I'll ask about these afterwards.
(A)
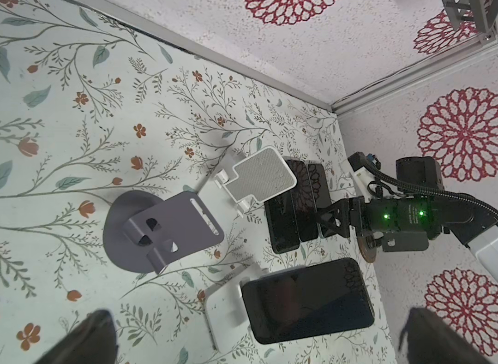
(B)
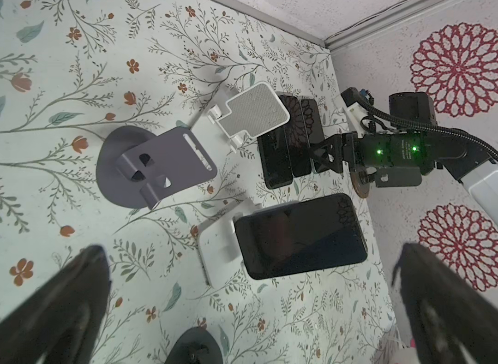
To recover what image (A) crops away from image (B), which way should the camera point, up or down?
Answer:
down
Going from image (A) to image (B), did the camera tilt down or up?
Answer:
down
